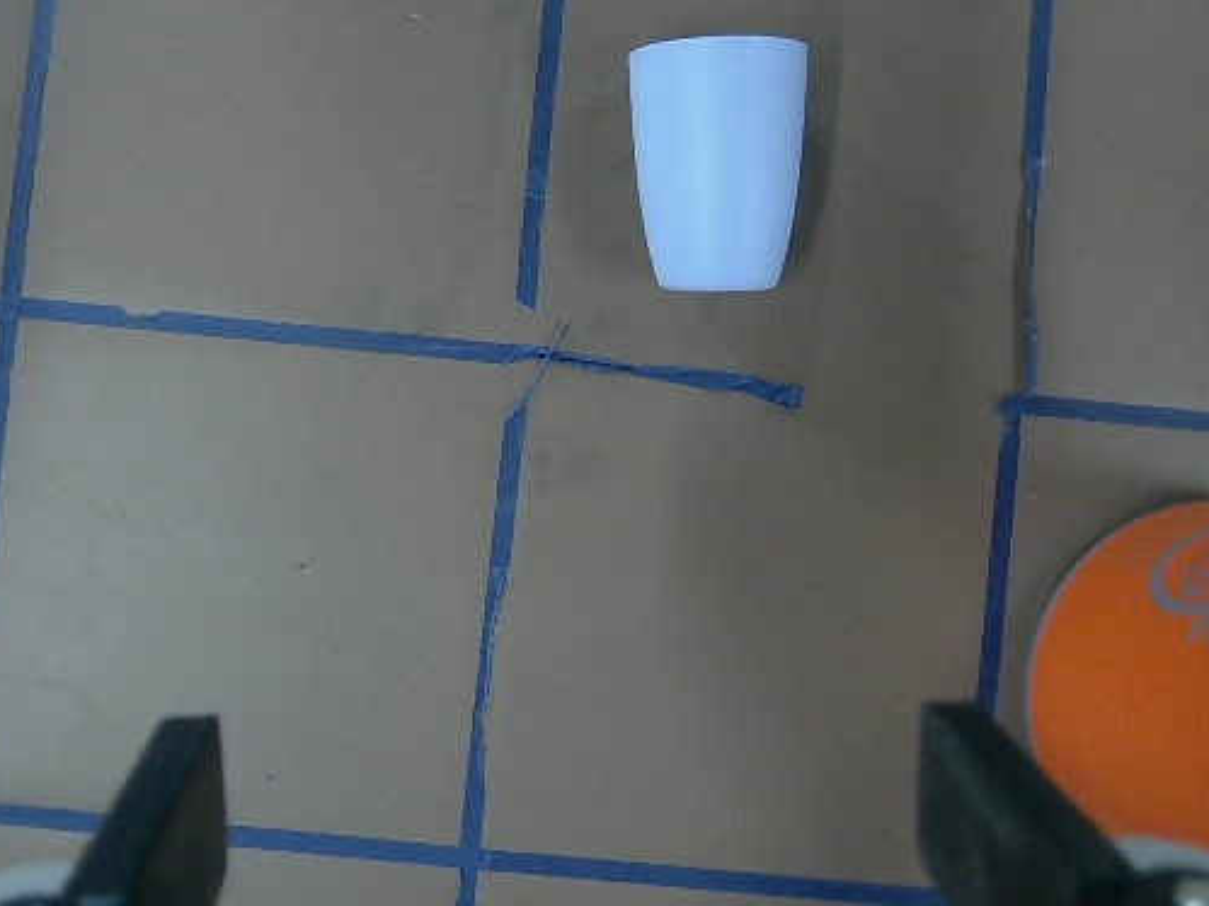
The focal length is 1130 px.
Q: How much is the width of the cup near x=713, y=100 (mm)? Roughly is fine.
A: 69 mm.
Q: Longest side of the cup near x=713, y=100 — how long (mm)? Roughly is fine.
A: 106 mm.
